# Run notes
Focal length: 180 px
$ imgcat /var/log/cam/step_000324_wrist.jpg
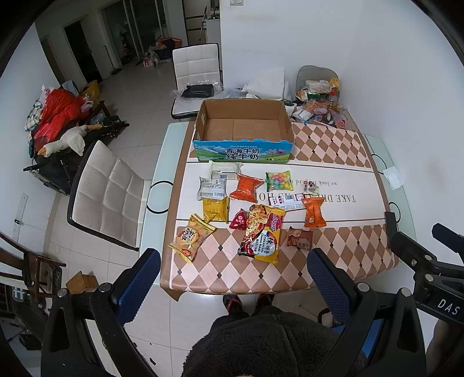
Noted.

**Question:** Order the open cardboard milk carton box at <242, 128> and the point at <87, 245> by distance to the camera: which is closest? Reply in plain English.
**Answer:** the open cardboard milk carton box at <242, 128>

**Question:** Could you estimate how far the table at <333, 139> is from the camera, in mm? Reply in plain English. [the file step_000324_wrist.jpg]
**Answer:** Its depth is about 706 millimetres.

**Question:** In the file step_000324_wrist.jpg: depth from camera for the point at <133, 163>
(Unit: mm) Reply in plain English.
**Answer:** Close to 1543 millimetres.

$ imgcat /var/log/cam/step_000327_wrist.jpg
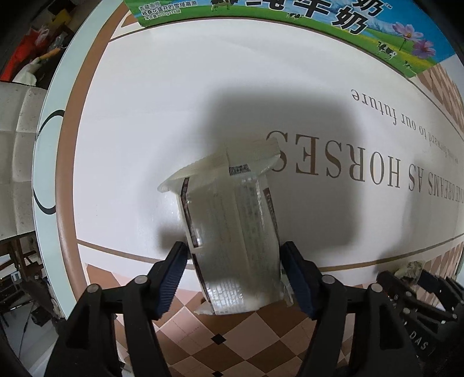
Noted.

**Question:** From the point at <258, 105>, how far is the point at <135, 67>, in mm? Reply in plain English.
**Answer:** My estimate is 148 millimetres.

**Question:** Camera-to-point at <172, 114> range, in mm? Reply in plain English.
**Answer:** The camera is 144 millimetres from the point at <172, 114>.

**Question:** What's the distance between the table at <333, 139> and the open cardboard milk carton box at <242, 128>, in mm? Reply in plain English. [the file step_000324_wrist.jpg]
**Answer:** 426 millimetres or so.

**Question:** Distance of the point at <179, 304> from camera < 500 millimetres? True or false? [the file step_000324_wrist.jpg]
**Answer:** false

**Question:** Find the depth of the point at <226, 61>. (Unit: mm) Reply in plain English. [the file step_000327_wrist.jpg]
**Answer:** Depth: 140 millimetres.

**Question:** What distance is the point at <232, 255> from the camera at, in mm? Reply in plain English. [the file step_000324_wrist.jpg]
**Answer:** Depth: 502 millimetres.

